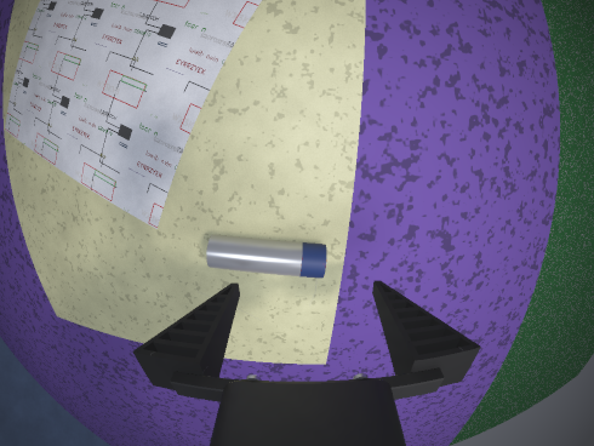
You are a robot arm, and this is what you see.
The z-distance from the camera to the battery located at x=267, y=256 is 14.7 cm.
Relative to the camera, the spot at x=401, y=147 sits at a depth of 14.1 cm.
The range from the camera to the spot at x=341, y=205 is 15.5 cm.
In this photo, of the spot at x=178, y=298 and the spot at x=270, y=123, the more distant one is the spot at x=178, y=298.
